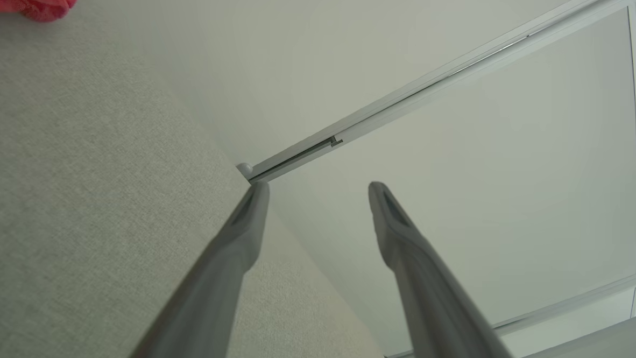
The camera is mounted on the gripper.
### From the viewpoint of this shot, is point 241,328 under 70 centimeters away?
yes

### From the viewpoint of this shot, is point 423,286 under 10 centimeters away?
yes

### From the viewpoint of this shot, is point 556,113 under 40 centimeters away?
no

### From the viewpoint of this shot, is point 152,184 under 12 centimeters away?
no

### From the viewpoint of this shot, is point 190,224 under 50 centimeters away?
yes

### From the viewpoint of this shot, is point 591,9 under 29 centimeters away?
no

